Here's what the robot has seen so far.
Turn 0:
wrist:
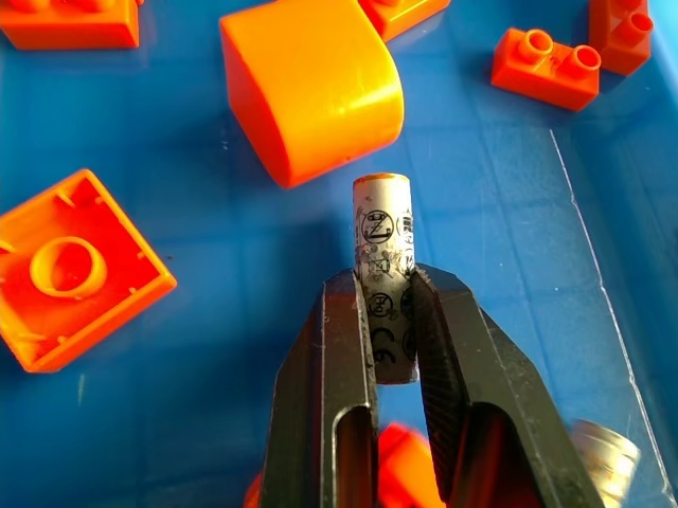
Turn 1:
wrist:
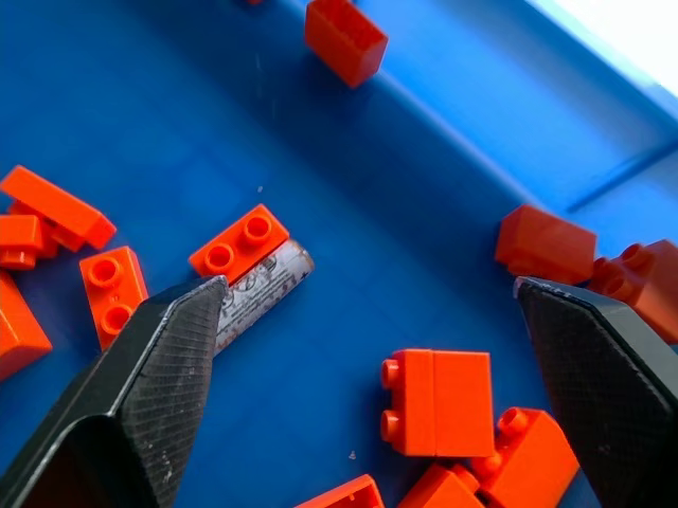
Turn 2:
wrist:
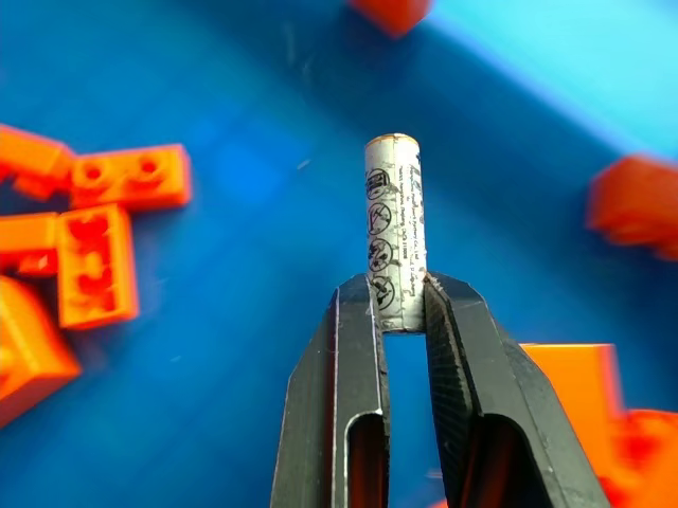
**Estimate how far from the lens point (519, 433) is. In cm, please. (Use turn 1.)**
13.8cm.

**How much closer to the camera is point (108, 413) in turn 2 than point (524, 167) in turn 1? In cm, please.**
7.1cm.

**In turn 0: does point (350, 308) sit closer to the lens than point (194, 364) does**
Yep.

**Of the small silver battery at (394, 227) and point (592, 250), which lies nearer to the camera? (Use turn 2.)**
The small silver battery at (394, 227).

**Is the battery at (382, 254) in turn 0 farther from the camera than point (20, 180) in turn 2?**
Nope.

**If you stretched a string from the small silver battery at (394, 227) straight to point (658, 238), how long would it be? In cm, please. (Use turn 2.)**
9.6cm.

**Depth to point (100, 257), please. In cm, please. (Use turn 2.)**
12.0cm.

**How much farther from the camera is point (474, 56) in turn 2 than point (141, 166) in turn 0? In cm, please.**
3.6cm.

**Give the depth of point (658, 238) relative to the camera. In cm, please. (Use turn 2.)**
13.3cm.

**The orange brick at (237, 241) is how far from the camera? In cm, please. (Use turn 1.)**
14.4cm.

